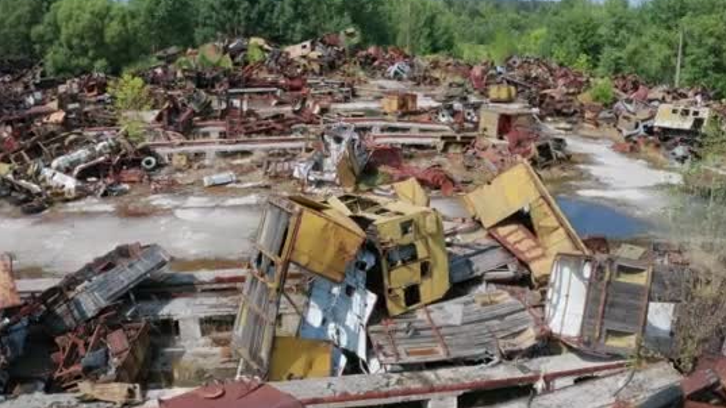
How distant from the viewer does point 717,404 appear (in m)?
7.93

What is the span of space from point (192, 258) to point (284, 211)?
17.4ft

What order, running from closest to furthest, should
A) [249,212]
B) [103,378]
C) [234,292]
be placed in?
1. [103,378]
2. [234,292]
3. [249,212]

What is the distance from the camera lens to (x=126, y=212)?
1615 cm

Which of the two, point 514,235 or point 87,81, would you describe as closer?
point 514,235

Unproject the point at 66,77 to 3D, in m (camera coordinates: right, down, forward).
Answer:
(-17.14, -7.32, 38.79)

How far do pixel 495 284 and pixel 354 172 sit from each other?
7.14 m

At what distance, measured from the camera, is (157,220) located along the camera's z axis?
15553 mm

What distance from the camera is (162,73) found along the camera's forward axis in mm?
35596

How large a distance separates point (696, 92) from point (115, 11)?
34455 mm

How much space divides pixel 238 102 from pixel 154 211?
12347 millimetres

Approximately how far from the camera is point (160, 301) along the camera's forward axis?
431 inches

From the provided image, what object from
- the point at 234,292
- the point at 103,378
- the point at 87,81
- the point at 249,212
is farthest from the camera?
the point at 87,81

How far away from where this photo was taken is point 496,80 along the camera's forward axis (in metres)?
35.4

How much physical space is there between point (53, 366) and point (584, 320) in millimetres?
7400

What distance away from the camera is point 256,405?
7.83 meters

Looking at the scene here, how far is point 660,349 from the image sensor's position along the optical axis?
900 cm

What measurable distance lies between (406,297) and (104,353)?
14.1ft

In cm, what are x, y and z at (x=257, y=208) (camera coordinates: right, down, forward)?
(-257, 12, 1629)

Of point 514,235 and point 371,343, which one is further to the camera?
point 514,235

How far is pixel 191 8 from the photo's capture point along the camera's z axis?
53105 mm

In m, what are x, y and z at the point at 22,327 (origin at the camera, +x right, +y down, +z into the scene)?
(-4.89, 1.78, 9.58)

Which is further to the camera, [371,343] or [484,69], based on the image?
[484,69]
